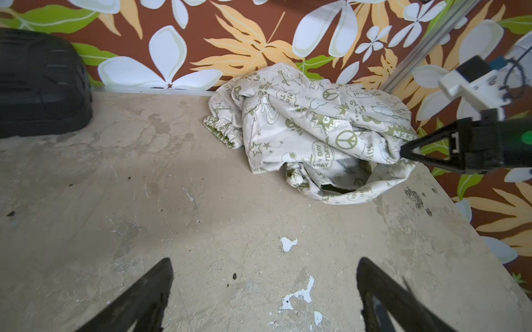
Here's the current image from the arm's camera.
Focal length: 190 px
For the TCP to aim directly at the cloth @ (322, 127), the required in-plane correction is 9.3 centimeters to the right and 0.1 centimeters up.
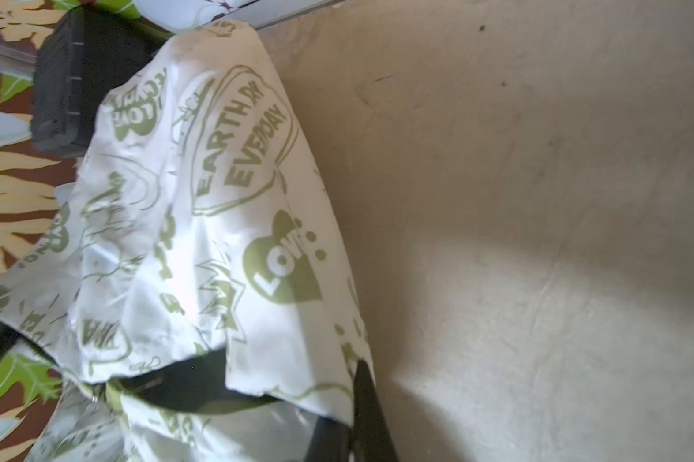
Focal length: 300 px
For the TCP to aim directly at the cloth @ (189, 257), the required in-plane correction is 6.2 centimeters to the left and 2.1 centimeters up.
